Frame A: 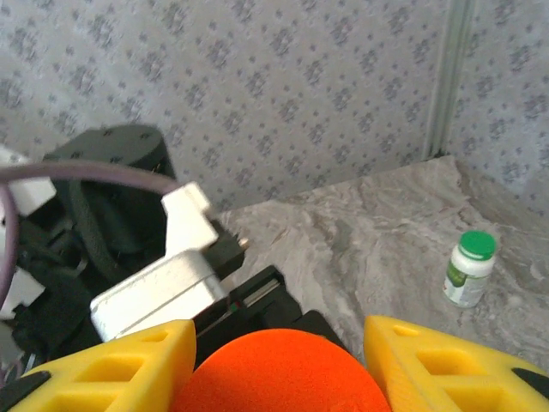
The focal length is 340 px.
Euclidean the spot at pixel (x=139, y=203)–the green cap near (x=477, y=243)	403 millimeters
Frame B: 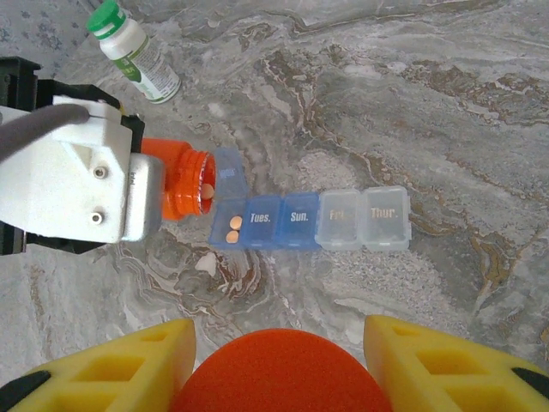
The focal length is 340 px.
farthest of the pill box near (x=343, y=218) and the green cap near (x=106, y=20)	the green cap
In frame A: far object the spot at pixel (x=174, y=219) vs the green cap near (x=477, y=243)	the green cap near (x=477, y=243)
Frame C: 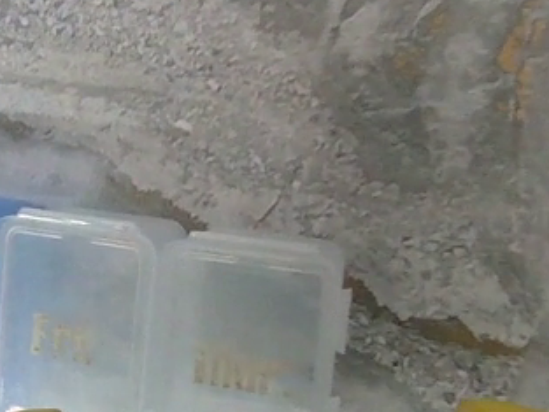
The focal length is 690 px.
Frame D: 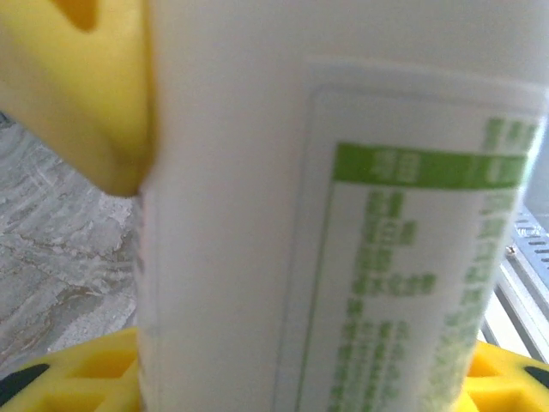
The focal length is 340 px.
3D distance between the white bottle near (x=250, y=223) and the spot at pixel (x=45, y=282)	404 millimeters
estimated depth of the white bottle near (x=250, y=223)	45 millimeters
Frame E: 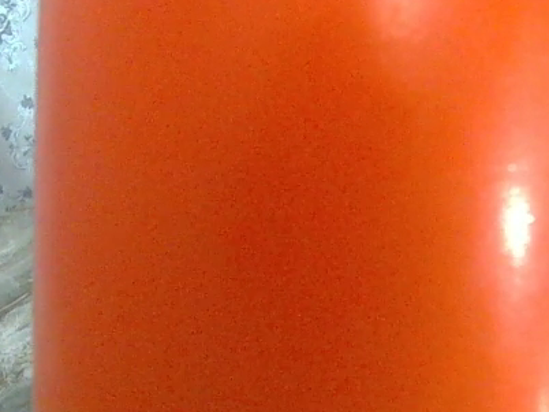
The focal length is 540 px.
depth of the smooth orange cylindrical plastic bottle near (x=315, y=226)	46 millimeters
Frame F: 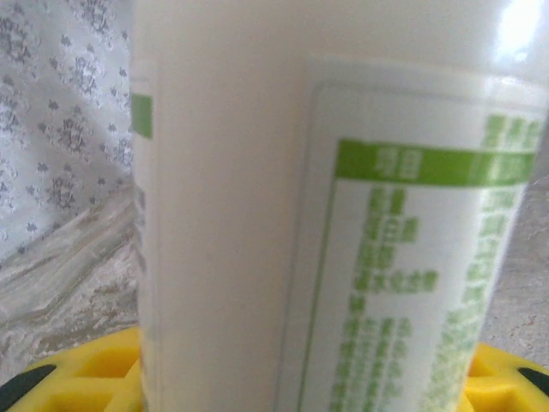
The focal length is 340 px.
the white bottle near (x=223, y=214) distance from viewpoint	44 millimeters
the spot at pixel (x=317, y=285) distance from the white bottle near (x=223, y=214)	16 millimeters
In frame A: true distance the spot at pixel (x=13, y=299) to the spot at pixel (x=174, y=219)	335 millimeters
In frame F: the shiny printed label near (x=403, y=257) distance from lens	44 millimeters
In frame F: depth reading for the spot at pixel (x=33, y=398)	54 millimeters
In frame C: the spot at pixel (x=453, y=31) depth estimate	118 millimeters
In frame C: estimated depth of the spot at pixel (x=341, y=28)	120 millimeters
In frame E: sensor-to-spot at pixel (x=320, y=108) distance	46 millimeters
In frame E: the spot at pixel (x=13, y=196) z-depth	537 millimeters
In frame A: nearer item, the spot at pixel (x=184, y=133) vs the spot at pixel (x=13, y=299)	the spot at pixel (x=13, y=299)
